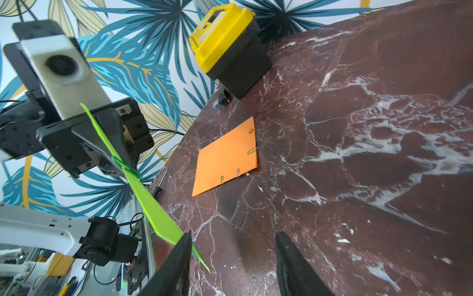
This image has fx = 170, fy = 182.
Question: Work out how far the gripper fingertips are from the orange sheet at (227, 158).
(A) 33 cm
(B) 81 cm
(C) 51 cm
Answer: (A) 33 cm

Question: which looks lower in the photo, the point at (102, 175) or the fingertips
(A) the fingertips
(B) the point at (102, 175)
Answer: (A) the fingertips

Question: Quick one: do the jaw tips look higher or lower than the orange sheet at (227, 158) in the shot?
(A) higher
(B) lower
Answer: (B) lower

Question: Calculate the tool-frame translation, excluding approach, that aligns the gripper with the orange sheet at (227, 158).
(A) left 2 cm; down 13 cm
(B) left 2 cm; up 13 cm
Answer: (A) left 2 cm; down 13 cm

